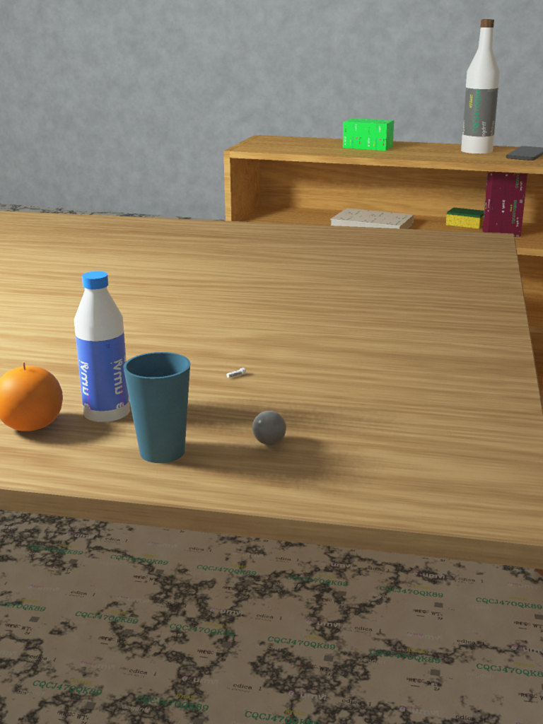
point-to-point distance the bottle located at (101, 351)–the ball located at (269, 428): 223 millimetres.
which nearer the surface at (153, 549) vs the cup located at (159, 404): The cup located at (159, 404).
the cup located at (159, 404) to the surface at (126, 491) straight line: 100 millimetres.
